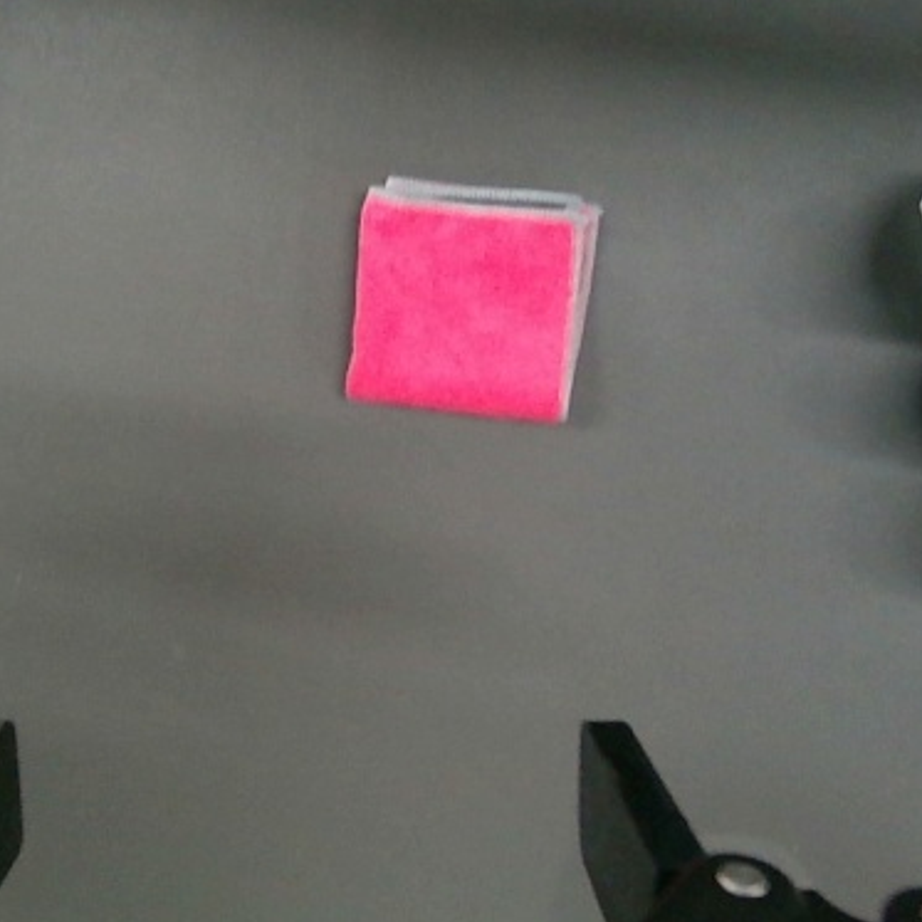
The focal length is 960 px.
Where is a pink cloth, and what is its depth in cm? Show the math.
Location: (470, 275)
Opposite edges: (356, 289), (583, 311)
Span in the image = √((583 − 356)² + (311 − 289)²) = 228 px
True span ≈ 12.1 cm
Depth = focal length × true span / span in the image = 960 × 12.1 / 228 = 50.9 cm
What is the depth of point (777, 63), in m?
0.48
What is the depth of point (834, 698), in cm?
53.4
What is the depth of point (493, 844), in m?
0.58
